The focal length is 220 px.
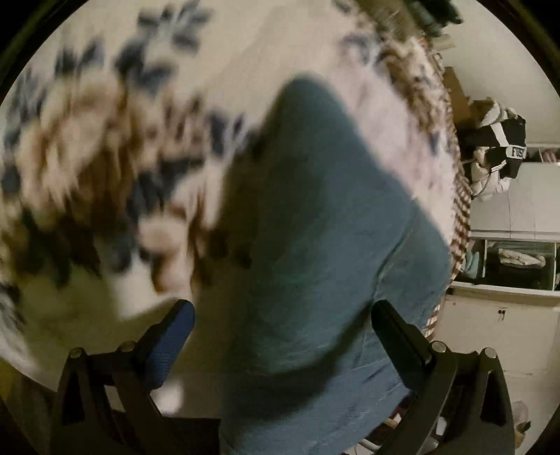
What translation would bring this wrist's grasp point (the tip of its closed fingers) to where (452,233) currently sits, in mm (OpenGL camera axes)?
(295, 40, -149)

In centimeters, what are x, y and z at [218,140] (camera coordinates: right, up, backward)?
(-3.0, 4.6, -9.3)

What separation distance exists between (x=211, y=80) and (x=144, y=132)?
43 mm

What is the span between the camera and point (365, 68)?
5.48 inches

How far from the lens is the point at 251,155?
0.103 meters

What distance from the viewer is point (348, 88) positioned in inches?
5.07

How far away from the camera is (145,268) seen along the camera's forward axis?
8.5cm

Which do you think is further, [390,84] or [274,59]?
[390,84]

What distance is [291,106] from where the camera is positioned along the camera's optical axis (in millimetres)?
100

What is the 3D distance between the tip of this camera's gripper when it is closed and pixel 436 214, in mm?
230

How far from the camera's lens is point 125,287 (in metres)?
0.081

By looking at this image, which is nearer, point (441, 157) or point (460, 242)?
point (441, 157)

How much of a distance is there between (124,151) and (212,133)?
43mm

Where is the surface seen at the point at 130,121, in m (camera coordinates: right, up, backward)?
(-0.069, 0.053, -0.069)

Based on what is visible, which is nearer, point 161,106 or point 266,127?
point 161,106

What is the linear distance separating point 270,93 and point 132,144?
77mm

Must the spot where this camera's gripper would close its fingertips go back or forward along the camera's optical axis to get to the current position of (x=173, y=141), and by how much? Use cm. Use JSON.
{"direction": "back", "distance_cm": 4.8}

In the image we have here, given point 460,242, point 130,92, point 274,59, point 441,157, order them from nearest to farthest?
1. point 130,92
2. point 274,59
3. point 441,157
4. point 460,242

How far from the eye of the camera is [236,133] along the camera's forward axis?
96 millimetres

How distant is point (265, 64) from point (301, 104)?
0.035m

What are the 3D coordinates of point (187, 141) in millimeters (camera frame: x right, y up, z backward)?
(-43, 44, -85)

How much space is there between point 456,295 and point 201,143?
2.777m

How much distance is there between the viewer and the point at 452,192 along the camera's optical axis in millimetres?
270

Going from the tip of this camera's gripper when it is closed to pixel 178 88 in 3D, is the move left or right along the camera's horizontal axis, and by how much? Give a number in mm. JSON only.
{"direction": "left", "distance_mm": 49}

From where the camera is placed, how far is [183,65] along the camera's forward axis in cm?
7.4

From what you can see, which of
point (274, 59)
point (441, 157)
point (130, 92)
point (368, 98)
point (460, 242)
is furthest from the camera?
point (460, 242)

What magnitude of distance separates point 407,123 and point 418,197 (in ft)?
0.266
